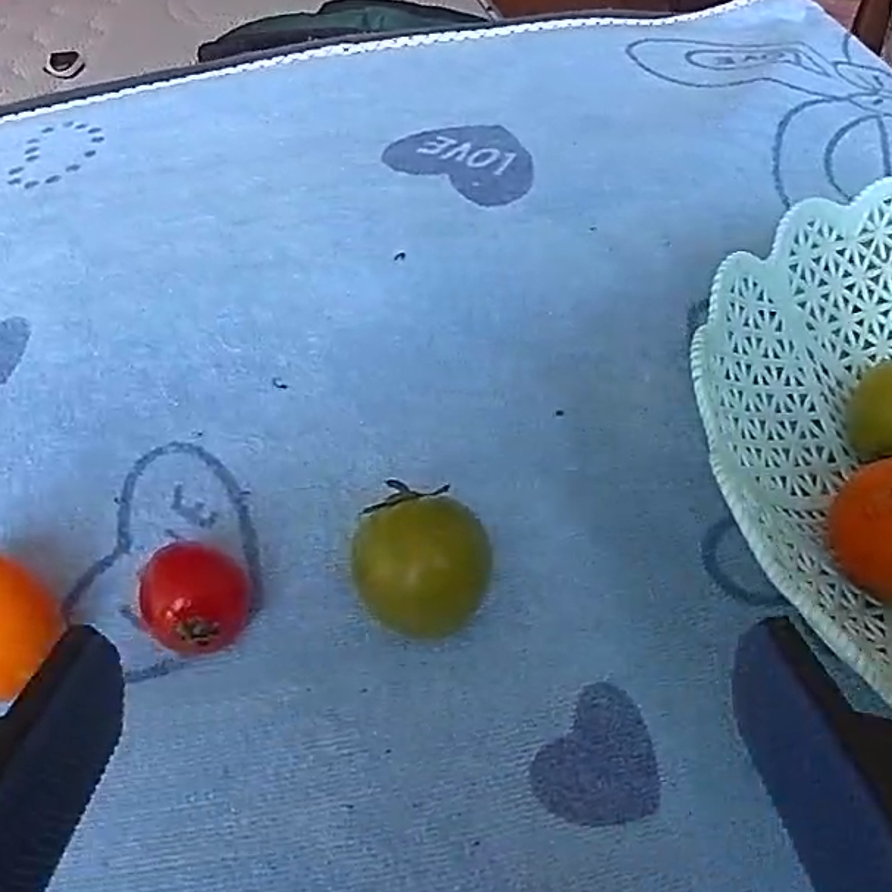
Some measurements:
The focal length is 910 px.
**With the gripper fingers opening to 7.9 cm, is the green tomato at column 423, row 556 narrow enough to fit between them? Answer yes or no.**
Yes.

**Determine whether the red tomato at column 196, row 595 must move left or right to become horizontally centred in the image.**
Right.

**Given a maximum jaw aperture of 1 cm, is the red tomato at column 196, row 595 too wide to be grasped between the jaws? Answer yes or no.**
Yes.

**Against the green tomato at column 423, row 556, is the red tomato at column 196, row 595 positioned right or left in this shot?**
Left.

